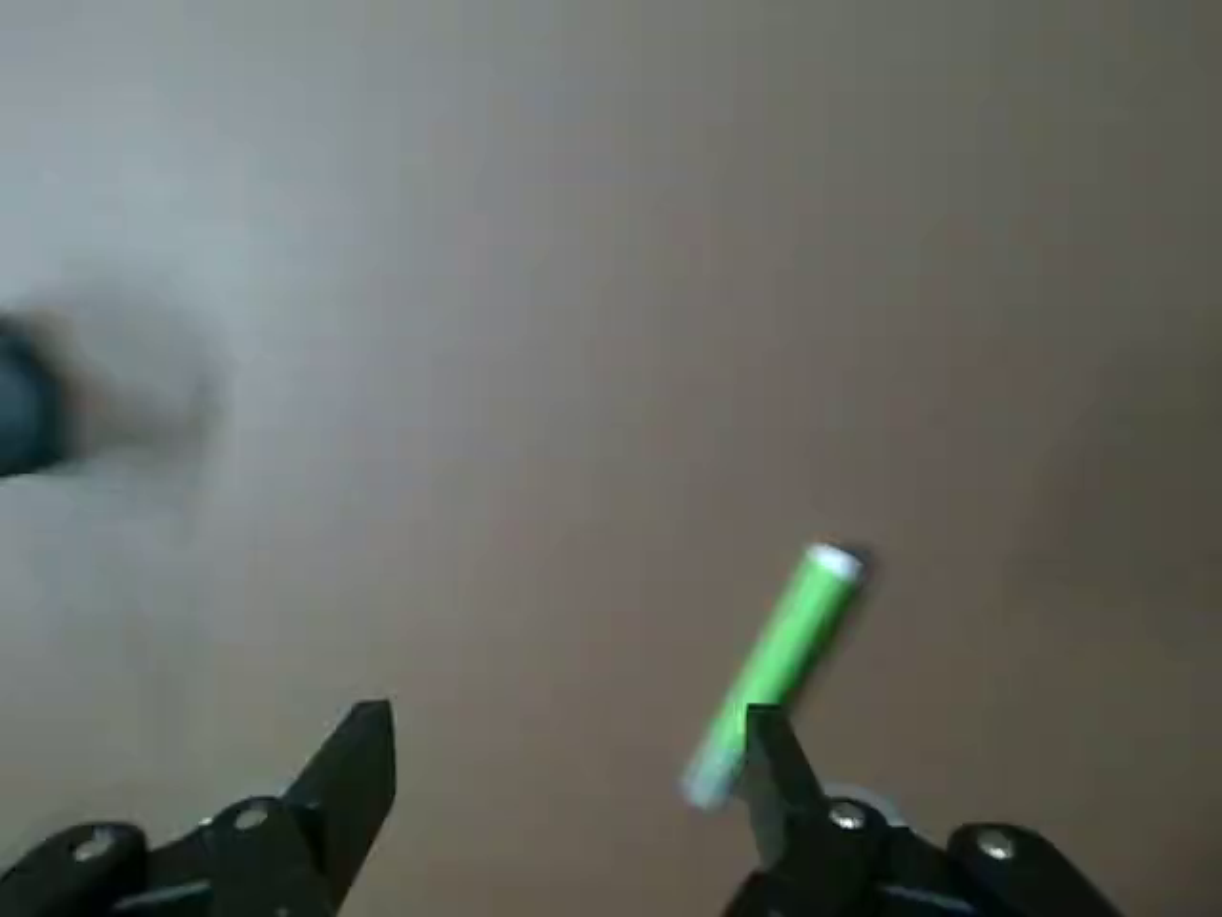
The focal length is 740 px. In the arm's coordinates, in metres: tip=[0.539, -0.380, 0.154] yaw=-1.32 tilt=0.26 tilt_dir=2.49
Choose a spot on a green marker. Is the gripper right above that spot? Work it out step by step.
Green marker: pixel (791, 644)
Going straight down, the gripper lands at: (670, 496)
Gap right in the image ≈ 0.050 m
Gap up in the image ≈ -0.058 m
Image right, in the arm's axes = (cos(yaw), sin(yaw)) = (cos(-1.32), sin(-1.32)) = (0.248, -0.969)
Image up, in the arm's axes = (-sin(yaw), cos(yaw)) = (0.969, 0.248)
Move = gap right × image right + gap up × image up = 0.050 × (0.248, -0.969) + (-0.058) × (0.969, 0.248) = (-0.044, -0.063) m
New position = tip + move = (0.539, -0.380) + (-0.044, -0.063) = (0.495, -0.443) m
Length of the move = √((-0.044)² + (-0.063)²) = 0.077 m
Lined up (within 0.02 m)? 0.077 ≥ 0.02, so no
